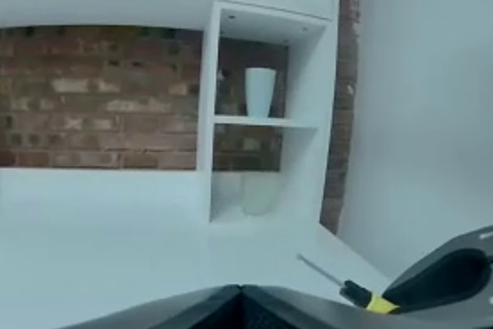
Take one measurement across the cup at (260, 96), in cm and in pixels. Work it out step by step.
Real size ≈ 12.9 cm
Edges: (260, 68), (260, 118)
Size in pixels = 118 − 68 = 50 px
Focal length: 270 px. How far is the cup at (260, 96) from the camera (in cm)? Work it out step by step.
Distance = focal length × real size ÷ size in pixels = 270 × 12.9 ÷ 50 = 69.7 cm
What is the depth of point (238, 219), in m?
0.67
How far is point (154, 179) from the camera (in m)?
0.78
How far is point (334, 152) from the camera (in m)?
1.05
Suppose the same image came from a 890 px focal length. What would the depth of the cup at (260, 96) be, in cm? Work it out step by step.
Distance = focal length × real size ÷ size in pixels = 890 × 12.9 ÷ 50 = 229.6 cm
